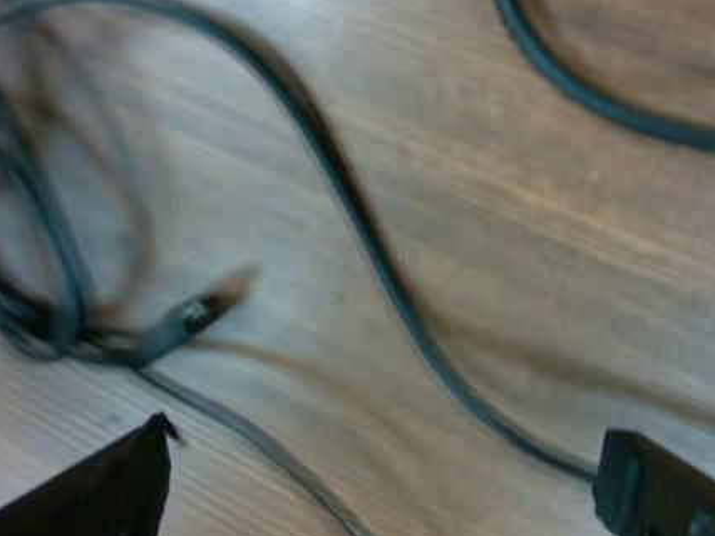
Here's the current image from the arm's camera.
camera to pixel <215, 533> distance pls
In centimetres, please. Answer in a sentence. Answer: It's roughly 26.4 cm from the lens.
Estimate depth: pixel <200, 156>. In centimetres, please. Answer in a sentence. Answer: It's about 19.1 cm away.
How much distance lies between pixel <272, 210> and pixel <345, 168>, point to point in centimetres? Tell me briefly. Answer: Roughly 3.2 cm.
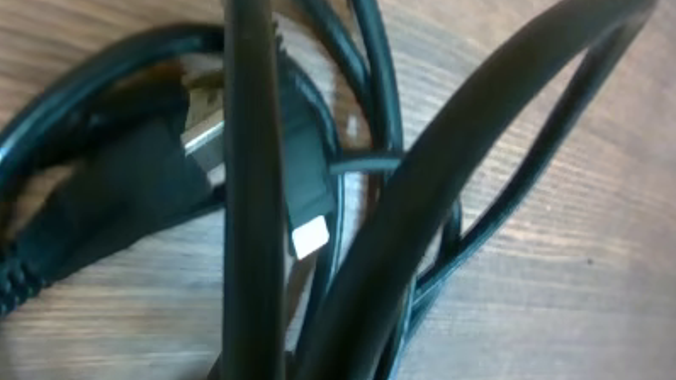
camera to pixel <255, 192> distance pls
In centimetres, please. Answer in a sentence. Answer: It's roughly 6.6 cm from the lens.
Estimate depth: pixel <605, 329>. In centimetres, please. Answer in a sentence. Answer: It's about 28.4 cm away.
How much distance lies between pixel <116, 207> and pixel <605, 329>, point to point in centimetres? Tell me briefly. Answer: Roughly 26.3 cm.
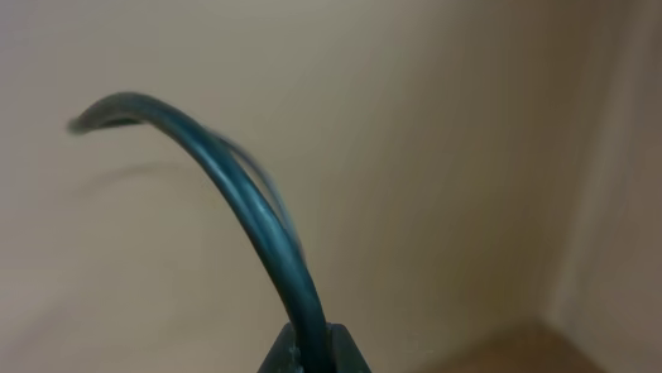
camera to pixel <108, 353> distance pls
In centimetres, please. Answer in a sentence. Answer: It's roughly 34.4 cm from the lens.
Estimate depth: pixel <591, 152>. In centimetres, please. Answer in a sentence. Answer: It's about 44.8 cm away.
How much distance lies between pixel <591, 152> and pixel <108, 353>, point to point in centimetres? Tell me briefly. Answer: Roughly 51.8 cm.
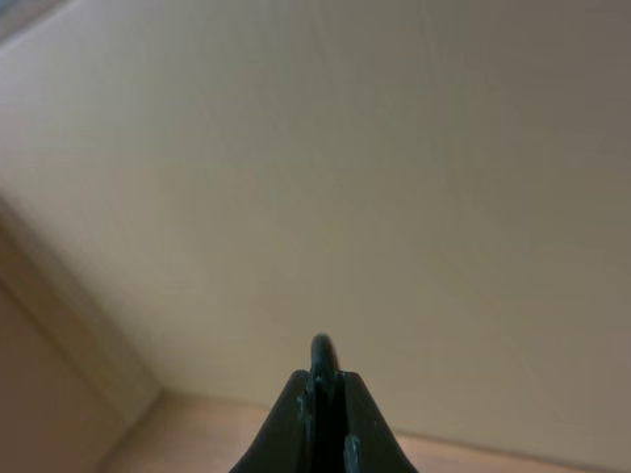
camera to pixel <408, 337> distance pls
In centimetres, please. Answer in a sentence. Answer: It's roughly 56.4 cm from the lens.
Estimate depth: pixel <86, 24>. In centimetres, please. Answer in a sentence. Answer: It's about 46.9 cm away.
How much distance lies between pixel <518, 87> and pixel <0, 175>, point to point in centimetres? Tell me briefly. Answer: Roughly 82.8 cm.
